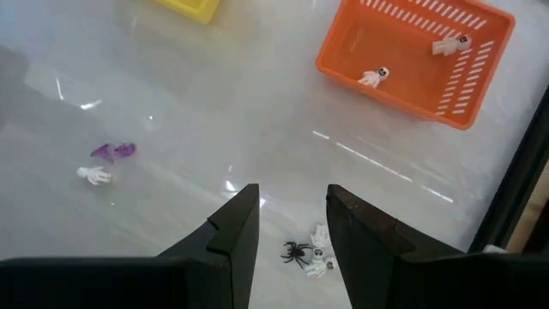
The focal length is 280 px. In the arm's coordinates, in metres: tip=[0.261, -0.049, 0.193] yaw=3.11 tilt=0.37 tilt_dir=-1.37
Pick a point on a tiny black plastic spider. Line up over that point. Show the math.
Tiny black plastic spider: pixel (296, 253)
Going straight down, the gripper lands at: (299, 169)
Gap right in the picture ≈ -0.004 m
Gap up in the picture ≈ -0.092 m
Picture right, in the arm's axes = (cos(yaw), sin(yaw)) = (cos(3.11), sin(3.11)) = (-1.000, 0.032)
Picture up, in the arm's axes = (-sin(yaw), cos(yaw)) = (-0.032, -1.000)
Move = gap right · picture right + gap up · picture up = -0.004 · (-1.000, 0.032) + (-0.092) · (-0.032, -1.000) = (0.007, 0.092) m
Target = tip + move = (0.261, -0.049) + (0.007, 0.092) = (0.268, 0.043) m
Distance to move = √(0.007² + 0.092²) = 0.092 m
Lined up already (within 0.02 m)? 0.092 ≥ 0.02, so no
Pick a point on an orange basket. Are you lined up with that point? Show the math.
Orange basket: pixel (383, 33)
Going straight down, the gripper lands at: (299, 169)
Gap right in the picture ≈ 0.093 m
Gap up in the picture ≈ 0.150 m
Picture right, in the arm's axes = (cos(yaw), sin(yaw)) = (cos(3.11), sin(3.11)) = (-1.000, 0.032)
Picture up, in the arm's axes = (-sin(yaw), cos(yaw)) = (-0.032, -1.000)
Move = gap right · picture right + gap up · picture up = 0.093 · (-1.000, 0.032) + 0.150 · (-0.032, -1.000) = (-0.098, -0.147) m
Target = tip + move = (0.261, -0.049) + (-0.098, -0.147) = (0.163, -0.196) m
Distance to move = √((-0.098)² + (-0.147)²) = 0.177 m
Lined up (within 0.02 m)? 0.177 ≥ 0.02, so no
